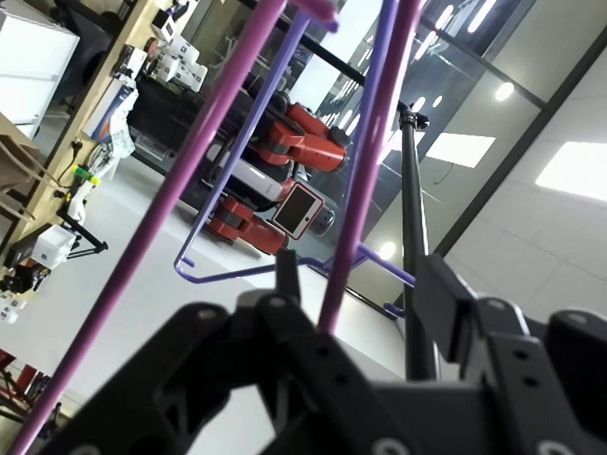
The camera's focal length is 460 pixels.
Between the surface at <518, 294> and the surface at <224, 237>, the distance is 1.58 m.
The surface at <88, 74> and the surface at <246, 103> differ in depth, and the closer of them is the surface at <88, 74>.
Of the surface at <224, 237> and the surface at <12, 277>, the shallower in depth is the surface at <12, 277>.
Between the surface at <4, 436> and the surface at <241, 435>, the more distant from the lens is the surface at <4, 436>.
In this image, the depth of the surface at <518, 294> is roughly 2.49 m.
